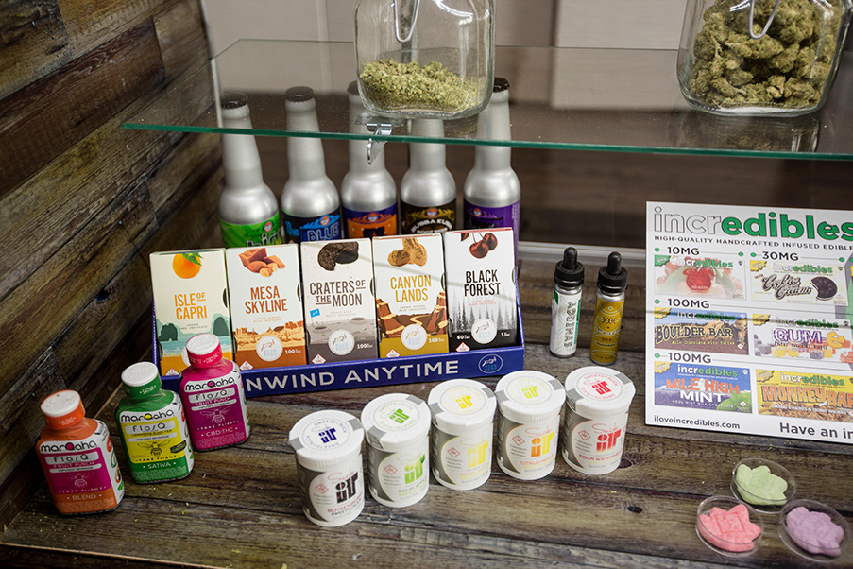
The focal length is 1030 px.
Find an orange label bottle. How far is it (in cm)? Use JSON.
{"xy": [77, 457], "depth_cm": 80.2}
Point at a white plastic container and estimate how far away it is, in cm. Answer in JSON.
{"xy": [398, 449], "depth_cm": 80.8}
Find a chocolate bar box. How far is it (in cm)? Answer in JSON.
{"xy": [266, 306], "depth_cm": 92.8}
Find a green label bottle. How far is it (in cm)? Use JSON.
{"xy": [153, 427], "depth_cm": 83.0}
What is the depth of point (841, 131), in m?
0.829
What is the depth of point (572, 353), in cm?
97.9
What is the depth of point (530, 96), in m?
0.903
